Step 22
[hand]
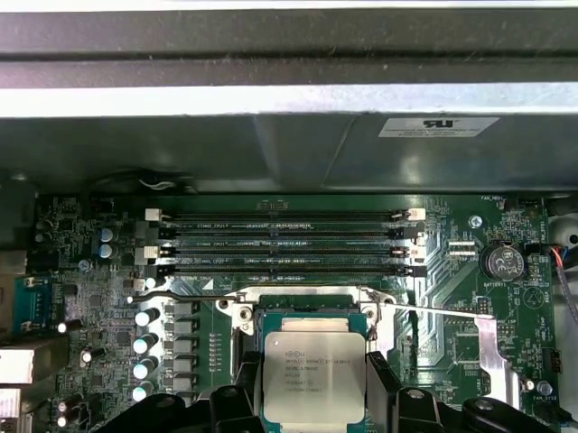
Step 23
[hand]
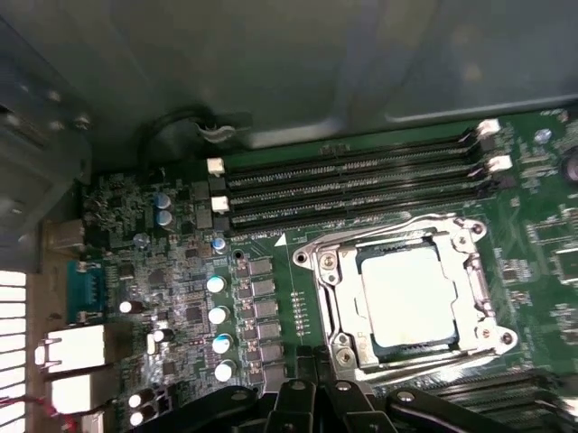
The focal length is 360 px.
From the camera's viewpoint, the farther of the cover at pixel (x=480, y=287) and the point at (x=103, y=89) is the cover at pixel (x=480, y=287).
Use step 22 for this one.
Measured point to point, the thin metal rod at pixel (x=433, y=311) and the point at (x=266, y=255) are 0.101 m apart.
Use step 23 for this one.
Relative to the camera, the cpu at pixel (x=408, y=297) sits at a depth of 0.173 m.
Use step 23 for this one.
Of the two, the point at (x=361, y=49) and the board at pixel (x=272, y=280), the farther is the board at pixel (x=272, y=280).
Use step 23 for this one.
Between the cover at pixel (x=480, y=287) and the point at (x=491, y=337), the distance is 0.024 m.
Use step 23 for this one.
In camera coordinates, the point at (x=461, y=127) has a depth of 0.200 m.
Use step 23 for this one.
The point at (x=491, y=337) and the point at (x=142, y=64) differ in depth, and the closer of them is the point at (x=142, y=64).
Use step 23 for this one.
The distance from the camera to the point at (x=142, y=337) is 0.177 m.
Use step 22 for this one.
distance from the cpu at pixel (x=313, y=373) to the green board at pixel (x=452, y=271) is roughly 0.107 m
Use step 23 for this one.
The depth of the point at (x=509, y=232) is 0.188 m.
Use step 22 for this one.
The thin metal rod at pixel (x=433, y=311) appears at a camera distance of 0.204 m.
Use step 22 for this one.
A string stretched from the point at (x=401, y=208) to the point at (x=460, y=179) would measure 0.038 m.
